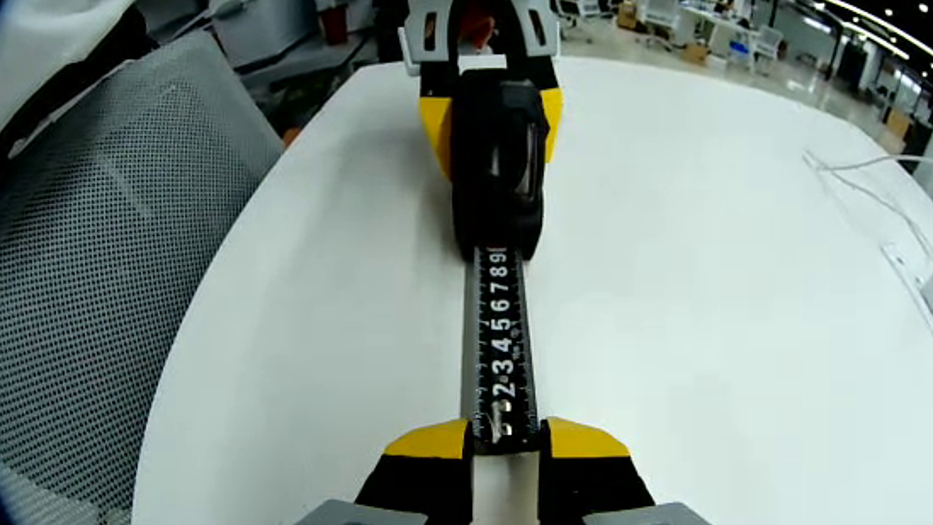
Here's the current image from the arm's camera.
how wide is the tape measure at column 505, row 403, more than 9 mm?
Yes.

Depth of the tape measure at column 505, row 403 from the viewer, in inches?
4.7 in.

